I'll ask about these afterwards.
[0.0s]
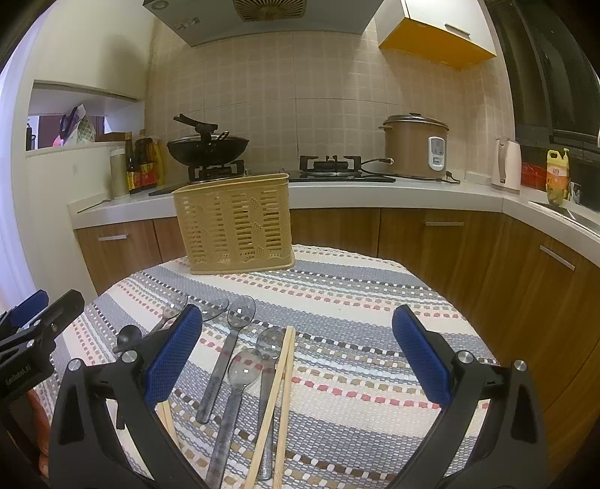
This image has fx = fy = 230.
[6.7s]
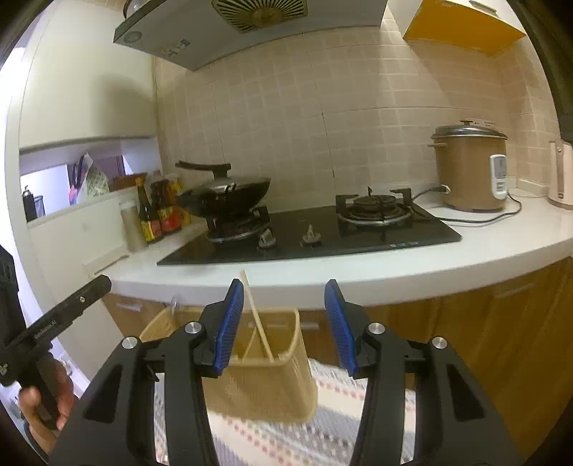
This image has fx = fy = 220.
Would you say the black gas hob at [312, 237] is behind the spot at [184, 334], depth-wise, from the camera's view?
Yes.

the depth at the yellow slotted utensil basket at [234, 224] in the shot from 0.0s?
34.4 centimetres.

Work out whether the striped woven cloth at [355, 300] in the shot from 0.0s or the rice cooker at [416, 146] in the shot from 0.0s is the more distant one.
The rice cooker.

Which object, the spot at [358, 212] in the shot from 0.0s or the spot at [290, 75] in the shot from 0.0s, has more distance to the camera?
The spot at [290, 75] in the shot from 0.0s.

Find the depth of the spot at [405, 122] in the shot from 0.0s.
69.3 centimetres.

